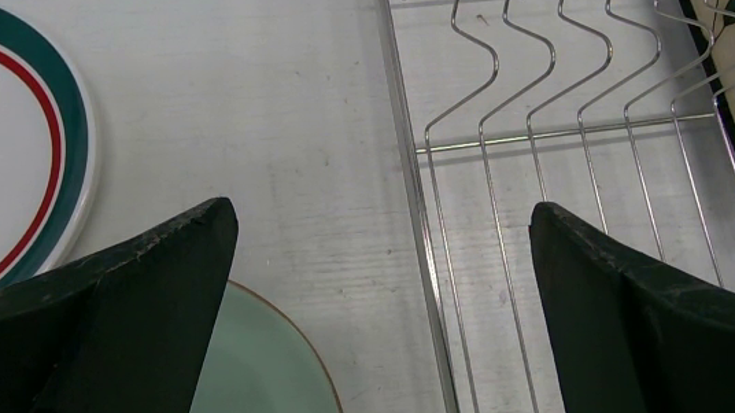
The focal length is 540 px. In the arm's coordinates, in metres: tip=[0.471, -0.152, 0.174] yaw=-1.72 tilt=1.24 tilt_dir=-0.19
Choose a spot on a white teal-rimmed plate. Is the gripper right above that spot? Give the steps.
White teal-rimmed plate: pixel (33, 139)
Where the gripper would land: (354, 280)
Error right in the image ≈ -0.176 m
Error up in the image ≈ 0.070 m
Image right, in the arm's axes = (cos(yaw), sin(yaw)) = (cos(-1.72), sin(-1.72)) = (-0.149, -0.989)
Image up, in the arm's axes = (-sin(yaw), cos(yaw)) = (0.989, -0.149)
Move = error right · image right + error up · image up = -0.176 · (-0.149, -0.989) + 0.070 · (0.989, -0.149) = (0.095, 0.164) m
Target = tip + move = (0.471, -0.152) + (0.095, 0.164) = (0.566, 0.012) m
Distance to move = √(0.095² + 0.164²) = 0.190 m
Lined up (within 0.02 m)? 0.190 ≥ 0.02, so no
